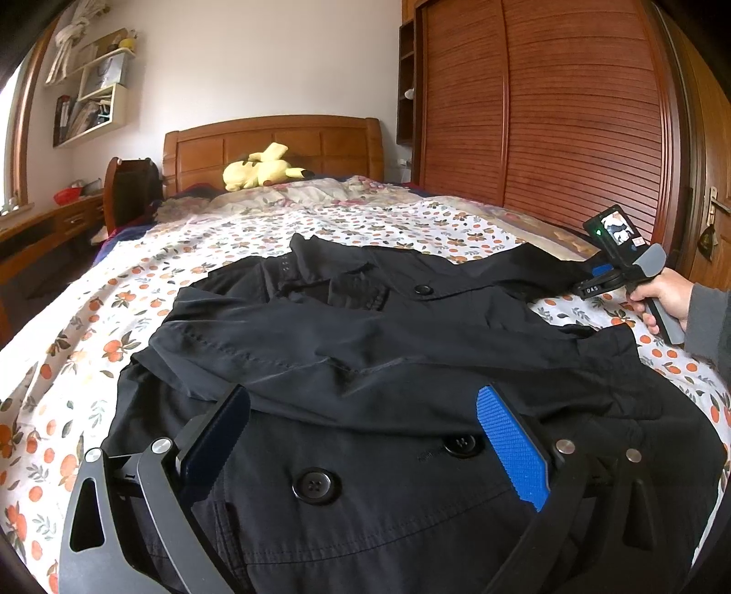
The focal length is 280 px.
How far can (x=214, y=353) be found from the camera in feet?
0.77

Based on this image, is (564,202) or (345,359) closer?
(345,359)

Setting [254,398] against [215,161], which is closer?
[254,398]

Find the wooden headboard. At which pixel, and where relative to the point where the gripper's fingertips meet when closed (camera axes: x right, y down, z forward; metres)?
(327, 145), offset (-0.237, -1.108, 1.500)

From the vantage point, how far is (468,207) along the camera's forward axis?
0.83 meters

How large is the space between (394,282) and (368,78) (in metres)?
2.01

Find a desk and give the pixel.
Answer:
(45,224)

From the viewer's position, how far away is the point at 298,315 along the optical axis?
30.7cm

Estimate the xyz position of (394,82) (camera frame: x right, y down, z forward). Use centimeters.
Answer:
(23.8, -171.3, 162.1)

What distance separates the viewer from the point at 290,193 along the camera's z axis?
1.30m

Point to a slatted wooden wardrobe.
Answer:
(548, 137)

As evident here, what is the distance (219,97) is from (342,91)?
2.814 ft

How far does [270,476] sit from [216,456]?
8.5cm

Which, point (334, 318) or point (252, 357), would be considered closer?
point (252, 357)

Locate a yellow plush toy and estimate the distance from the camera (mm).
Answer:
(260, 172), 1387 mm

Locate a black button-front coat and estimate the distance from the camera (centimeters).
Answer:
[365, 329], 26.6 centimeters

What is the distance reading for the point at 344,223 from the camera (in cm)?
81.1

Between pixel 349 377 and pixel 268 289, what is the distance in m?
0.21

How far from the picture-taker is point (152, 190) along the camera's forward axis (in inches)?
46.61

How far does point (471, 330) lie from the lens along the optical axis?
253mm

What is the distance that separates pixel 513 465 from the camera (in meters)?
0.07

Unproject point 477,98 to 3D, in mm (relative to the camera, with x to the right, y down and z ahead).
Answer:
(532, -979, 968)
